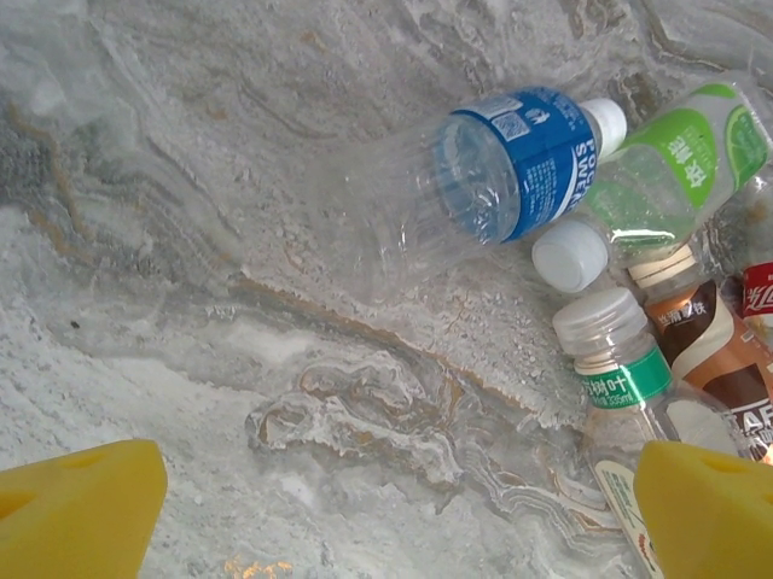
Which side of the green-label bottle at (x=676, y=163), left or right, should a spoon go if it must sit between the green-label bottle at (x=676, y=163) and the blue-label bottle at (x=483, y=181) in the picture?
Left
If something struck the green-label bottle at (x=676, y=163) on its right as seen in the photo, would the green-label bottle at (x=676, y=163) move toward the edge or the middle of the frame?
The middle
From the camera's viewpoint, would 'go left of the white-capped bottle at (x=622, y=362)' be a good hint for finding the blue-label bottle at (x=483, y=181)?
Yes
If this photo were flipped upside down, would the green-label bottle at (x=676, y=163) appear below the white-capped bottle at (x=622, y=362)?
Yes
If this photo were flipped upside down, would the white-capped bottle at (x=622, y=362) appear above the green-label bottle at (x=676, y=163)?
Yes
